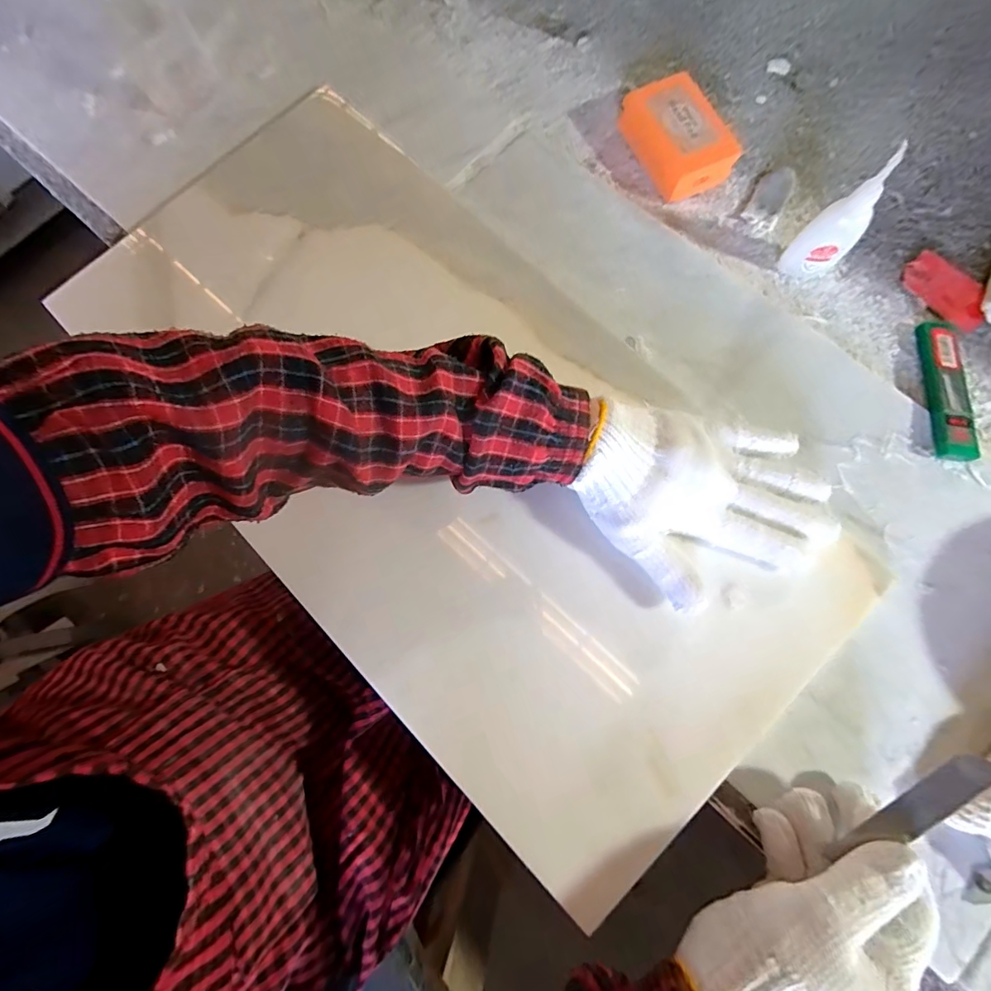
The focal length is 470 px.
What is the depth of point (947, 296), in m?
0.38
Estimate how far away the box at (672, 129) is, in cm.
40.2
